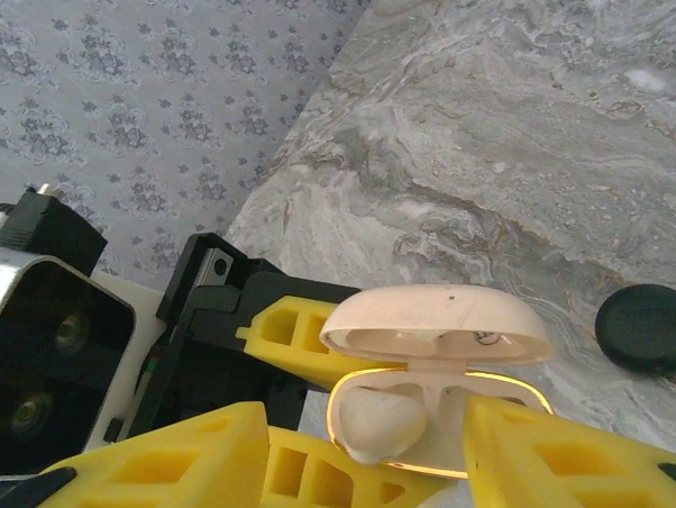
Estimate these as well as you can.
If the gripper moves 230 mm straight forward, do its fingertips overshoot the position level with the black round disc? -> Yep.
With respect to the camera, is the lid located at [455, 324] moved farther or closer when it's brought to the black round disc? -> Farther.
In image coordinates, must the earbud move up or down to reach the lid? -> Up.
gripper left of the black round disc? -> Yep.
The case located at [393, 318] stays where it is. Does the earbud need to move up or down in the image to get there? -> Up.
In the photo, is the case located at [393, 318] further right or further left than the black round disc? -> Left.
